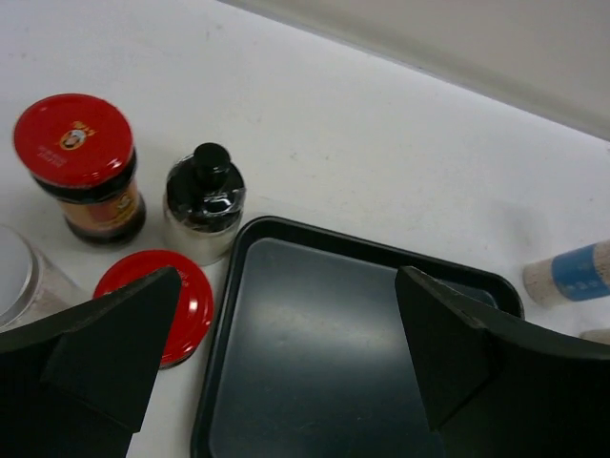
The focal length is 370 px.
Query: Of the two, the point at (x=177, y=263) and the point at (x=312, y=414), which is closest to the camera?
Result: It looks like the point at (x=177, y=263) is nearer.
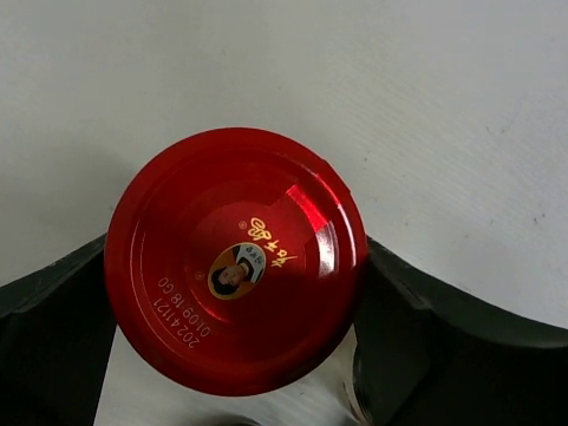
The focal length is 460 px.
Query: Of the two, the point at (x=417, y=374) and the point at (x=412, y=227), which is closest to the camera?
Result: It looks like the point at (x=417, y=374) is nearer.
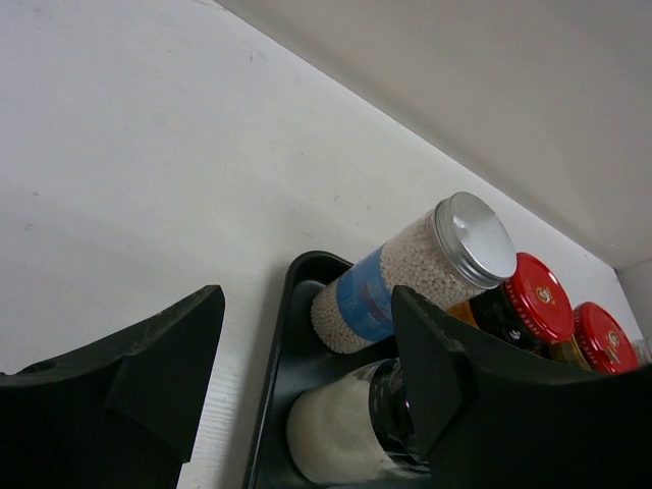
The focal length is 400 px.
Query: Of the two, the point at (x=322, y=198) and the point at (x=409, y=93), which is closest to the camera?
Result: It looks like the point at (x=322, y=198) is nearer.
